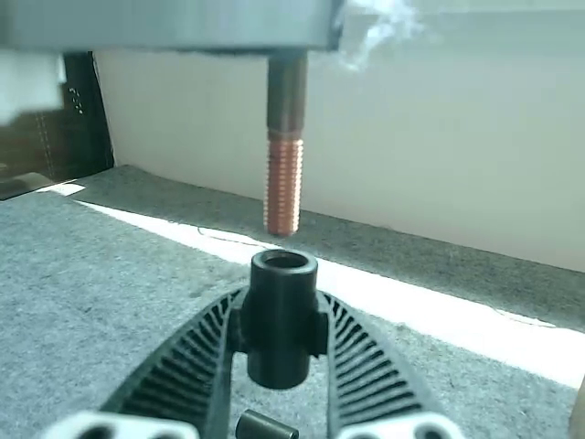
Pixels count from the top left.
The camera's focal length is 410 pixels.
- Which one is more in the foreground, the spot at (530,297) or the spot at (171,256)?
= spot at (530,297)
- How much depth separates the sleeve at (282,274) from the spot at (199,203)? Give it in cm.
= 49.5
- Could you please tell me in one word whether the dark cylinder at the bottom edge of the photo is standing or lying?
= Lying
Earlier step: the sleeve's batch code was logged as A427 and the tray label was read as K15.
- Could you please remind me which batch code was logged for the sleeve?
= Batch code A427
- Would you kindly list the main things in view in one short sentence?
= There are two dark cylindrical sleeves, a copper-coloured threaded bolt, the gripper's ribbed fingers, a grey carpet-like surface and a pale wall.
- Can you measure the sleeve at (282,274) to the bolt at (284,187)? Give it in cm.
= 2.4
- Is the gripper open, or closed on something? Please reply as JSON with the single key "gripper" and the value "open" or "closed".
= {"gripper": "closed"}
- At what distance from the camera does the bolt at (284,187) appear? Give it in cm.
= 10.5
